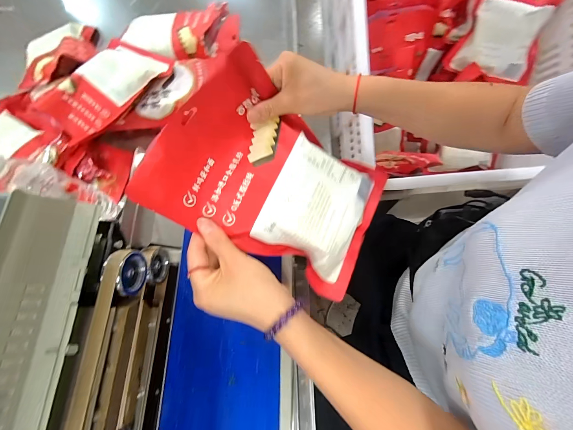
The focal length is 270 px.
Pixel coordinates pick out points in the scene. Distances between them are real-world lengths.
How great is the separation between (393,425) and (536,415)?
12.1cm

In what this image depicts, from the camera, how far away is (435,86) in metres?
0.325

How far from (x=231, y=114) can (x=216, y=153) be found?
46 mm

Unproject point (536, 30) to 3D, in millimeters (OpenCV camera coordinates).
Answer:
(508, -376, 545)

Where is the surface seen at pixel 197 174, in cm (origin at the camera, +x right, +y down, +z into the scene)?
(-9.6, -4.4, 28.9)

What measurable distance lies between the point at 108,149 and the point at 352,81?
1.755ft

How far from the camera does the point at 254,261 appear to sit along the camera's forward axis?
275mm

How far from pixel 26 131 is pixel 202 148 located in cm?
53.9

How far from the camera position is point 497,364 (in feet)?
0.602

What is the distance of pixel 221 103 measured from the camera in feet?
0.939

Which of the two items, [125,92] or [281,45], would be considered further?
[281,45]

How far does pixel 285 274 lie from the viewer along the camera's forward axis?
0.351m

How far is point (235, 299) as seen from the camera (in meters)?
0.254

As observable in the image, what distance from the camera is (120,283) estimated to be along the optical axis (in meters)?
0.280

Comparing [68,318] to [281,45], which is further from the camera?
[281,45]

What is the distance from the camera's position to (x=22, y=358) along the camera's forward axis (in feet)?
0.641

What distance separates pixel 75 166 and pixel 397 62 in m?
0.750

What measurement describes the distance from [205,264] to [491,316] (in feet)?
0.828

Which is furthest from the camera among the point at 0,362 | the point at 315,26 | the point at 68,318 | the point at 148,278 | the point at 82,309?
the point at 315,26

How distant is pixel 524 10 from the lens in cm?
52.9

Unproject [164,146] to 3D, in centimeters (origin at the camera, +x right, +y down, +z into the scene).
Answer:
(-11.6, -6.6, 25.5)

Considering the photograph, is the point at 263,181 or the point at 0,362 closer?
the point at 0,362

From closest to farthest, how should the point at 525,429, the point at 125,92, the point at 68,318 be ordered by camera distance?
the point at 525,429
the point at 68,318
the point at 125,92
